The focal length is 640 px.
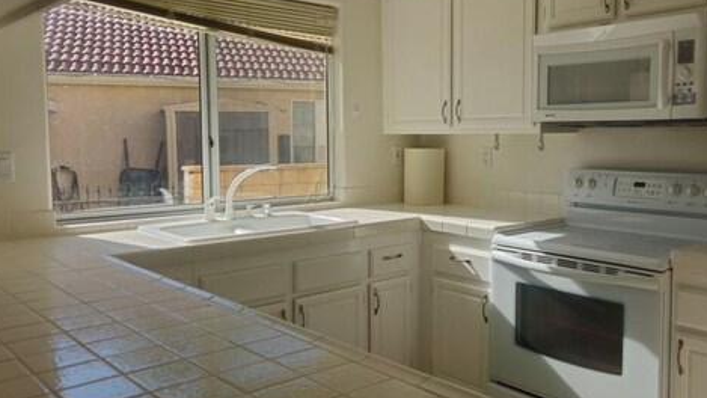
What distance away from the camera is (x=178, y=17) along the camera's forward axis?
2.89 m

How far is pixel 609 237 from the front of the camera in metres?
2.57

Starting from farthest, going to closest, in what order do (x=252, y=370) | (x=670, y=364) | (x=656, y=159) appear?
(x=656, y=159), (x=670, y=364), (x=252, y=370)

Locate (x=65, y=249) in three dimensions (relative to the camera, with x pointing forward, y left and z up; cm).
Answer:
(220, 95, -17)

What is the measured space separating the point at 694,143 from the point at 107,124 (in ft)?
8.12

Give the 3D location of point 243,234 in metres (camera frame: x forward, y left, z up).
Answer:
(2.58, 0.43, -0.14)

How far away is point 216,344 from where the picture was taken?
3.47ft

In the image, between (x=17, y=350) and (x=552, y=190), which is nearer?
(x=17, y=350)

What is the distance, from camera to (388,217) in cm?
306

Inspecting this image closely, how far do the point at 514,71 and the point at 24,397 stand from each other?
2.52m

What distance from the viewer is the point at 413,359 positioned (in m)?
3.18

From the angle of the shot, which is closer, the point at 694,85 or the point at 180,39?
the point at 694,85

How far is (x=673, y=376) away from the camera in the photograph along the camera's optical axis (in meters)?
2.13

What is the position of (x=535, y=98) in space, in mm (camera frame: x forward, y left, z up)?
(2756, -806, 443)

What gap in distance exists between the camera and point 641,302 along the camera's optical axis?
7.11 ft

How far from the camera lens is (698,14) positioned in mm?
2191

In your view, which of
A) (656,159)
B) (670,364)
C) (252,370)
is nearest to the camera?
(252,370)

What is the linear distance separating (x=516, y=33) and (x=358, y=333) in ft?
5.15

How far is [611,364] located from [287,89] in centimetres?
206

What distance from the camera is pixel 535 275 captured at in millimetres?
2493

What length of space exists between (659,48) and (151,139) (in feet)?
7.08

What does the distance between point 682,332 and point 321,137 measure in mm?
2092
